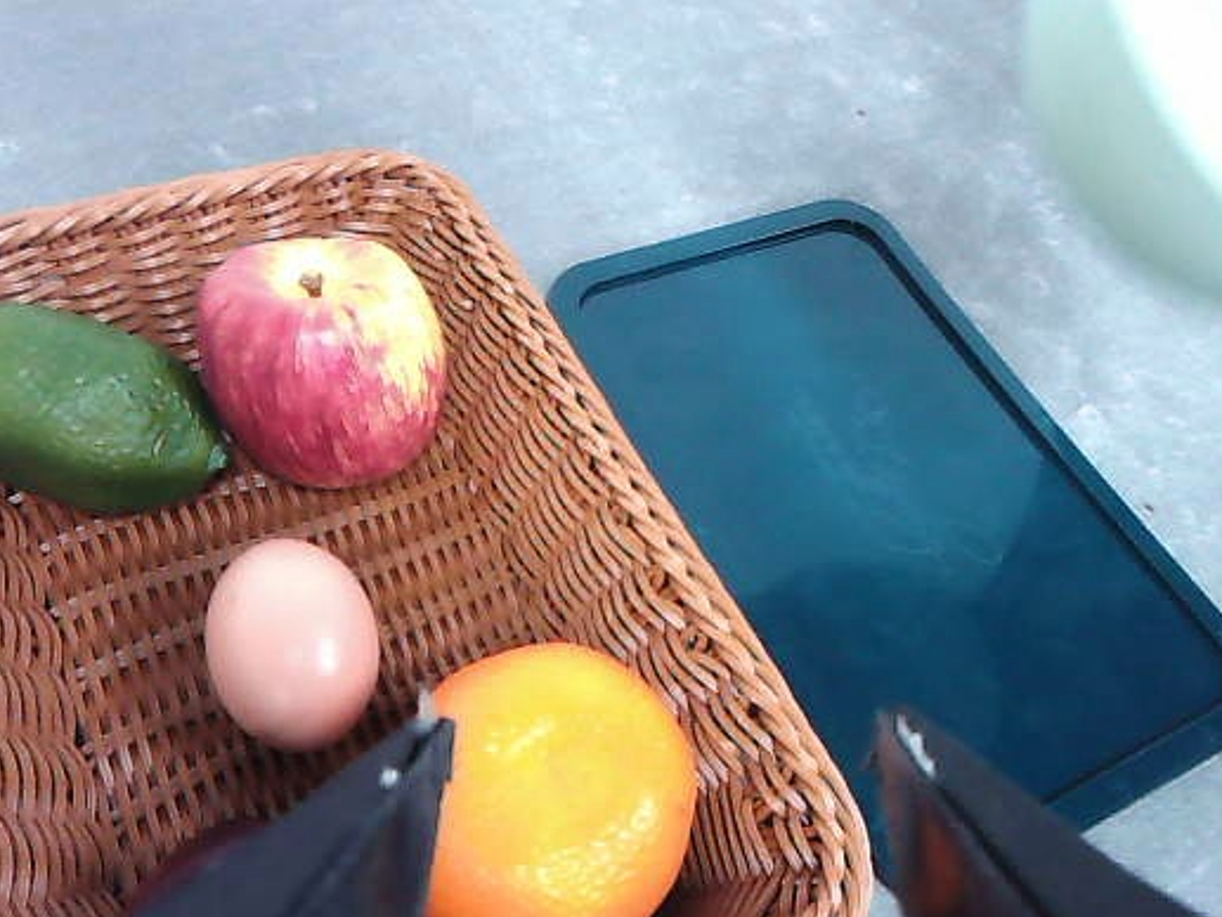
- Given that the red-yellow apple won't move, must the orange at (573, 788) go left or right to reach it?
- Left.
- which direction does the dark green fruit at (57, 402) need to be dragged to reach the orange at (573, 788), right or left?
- Right.
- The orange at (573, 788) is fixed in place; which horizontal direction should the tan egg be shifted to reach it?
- Right.
